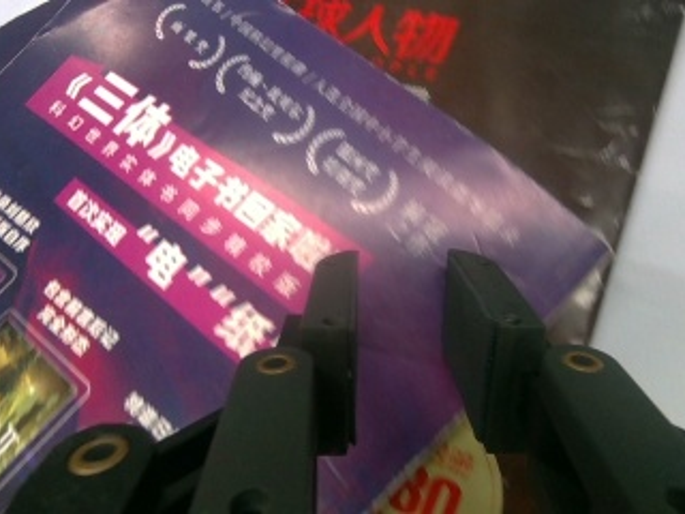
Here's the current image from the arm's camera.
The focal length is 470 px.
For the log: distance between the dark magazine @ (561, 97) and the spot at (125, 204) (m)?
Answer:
0.133 m
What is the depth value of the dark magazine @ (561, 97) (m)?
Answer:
0.131 m
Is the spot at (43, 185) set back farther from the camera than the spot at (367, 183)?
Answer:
Yes
